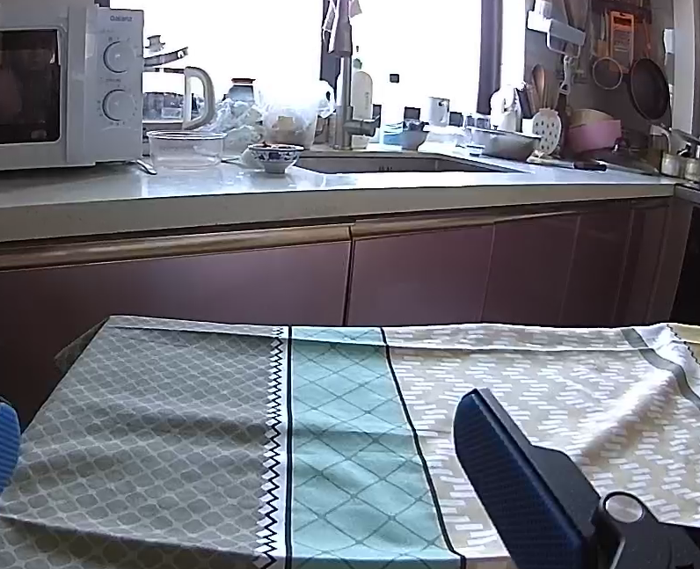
How far back from the lens is the surface at [314, 411] (cm)? Digits only.
37.1
how much deeper in the frame is the surface at [601, 205] than the surface at [425, 373]
Answer in cm. Digits only.
83.1
From this vantage point, how far off is the surface at [110, 237] (cm)? Digits only.
59.2
Depth estimate for the surface at [71, 101], please. Answer in cm. Digits only.
66.1
Taking depth into account, what's the distance between the surface at [436, 37] and the surface at [601, 205] (cm)? Digits only.
83.9
Which object has the greater depth, the surface at [102, 310] or the surface at [436, 37]?
surface at [436, 37]
Estimate the true distance between the surface at [110, 237] and the surface at [425, 373]. Answer in cm. Digits only.
39.3
